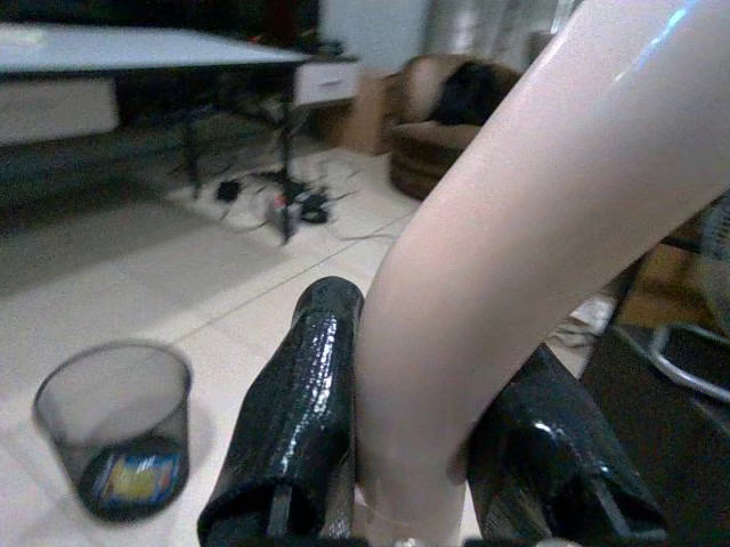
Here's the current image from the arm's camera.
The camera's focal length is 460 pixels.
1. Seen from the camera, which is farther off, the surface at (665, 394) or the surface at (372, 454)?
The surface at (665, 394)
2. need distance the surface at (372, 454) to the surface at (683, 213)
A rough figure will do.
~62 millimeters
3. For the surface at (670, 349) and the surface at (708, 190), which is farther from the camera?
The surface at (670, 349)
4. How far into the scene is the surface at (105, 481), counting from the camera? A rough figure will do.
~742 millimeters
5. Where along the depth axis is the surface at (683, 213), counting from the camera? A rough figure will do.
~74 millimeters
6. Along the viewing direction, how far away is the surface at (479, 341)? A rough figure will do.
~57 millimeters
